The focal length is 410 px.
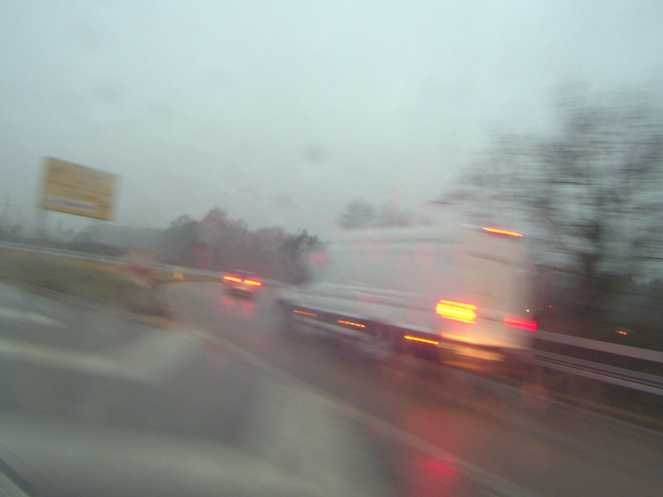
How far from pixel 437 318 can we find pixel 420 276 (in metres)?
0.84

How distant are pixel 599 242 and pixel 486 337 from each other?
12.6 meters

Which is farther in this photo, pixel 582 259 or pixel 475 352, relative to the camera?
pixel 582 259

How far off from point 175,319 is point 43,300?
321 cm

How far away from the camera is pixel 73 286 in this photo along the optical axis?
10.4 m

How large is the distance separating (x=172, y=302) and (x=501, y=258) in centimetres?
727

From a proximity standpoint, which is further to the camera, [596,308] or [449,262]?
[596,308]

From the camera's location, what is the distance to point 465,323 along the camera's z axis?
6.40 m

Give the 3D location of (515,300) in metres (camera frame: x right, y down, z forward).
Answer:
(3.07, 0.85, 6.85)

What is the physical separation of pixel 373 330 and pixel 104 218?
40.5 ft

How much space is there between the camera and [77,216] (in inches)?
580

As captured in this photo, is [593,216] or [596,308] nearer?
[596,308]

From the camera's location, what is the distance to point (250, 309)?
22.2m

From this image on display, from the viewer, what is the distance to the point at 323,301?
9585mm

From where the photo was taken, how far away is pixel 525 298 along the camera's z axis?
7.01 metres

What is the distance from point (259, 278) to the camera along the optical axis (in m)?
22.5

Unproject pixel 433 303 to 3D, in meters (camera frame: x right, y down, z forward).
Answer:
(1.73, 0.90, 6.93)

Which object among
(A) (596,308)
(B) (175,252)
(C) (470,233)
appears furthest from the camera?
(A) (596,308)

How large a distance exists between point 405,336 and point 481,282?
5.52 feet

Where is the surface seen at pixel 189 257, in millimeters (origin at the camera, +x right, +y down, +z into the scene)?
(-3426, 222, 9822)

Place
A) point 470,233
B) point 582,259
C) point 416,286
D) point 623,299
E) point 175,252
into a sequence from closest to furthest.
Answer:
1. point 470,233
2. point 416,286
3. point 175,252
4. point 623,299
5. point 582,259

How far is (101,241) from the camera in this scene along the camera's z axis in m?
9.04

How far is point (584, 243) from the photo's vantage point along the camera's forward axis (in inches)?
696
